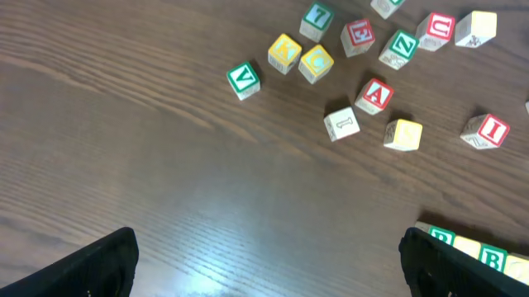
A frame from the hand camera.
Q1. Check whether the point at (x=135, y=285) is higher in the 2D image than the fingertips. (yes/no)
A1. no

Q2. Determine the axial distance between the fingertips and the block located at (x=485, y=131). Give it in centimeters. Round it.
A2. 22 cm

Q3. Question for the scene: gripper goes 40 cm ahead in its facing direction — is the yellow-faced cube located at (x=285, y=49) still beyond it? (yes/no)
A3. no

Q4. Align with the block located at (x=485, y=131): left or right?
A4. right

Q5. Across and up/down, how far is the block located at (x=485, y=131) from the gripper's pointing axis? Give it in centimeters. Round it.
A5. right 26 cm and down 5 cm

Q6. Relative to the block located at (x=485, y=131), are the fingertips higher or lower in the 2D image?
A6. lower

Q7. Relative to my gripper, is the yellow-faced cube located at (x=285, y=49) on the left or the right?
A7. right

